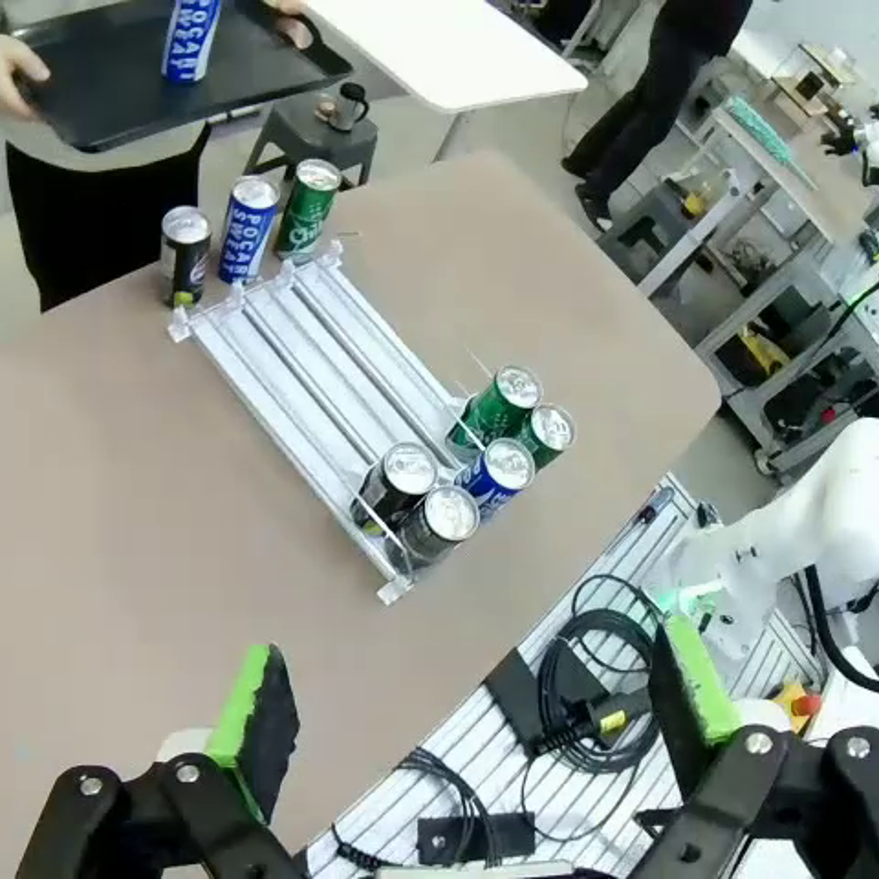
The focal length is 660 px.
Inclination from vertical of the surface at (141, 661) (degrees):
90°
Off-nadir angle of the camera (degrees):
36°
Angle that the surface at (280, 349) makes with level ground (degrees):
0°
